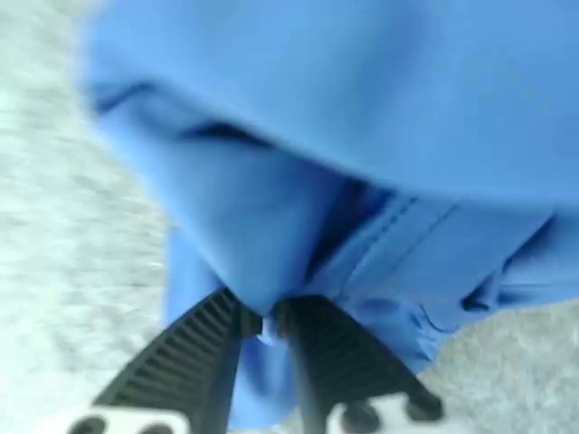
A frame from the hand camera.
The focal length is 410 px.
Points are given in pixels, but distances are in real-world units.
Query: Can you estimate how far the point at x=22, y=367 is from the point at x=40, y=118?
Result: 12.7 centimeters
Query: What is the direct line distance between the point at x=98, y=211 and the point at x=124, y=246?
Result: 2.1 centimeters
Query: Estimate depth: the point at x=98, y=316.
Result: 20.5 centimeters
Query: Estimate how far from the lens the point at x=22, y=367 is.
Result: 21.2 centimeters
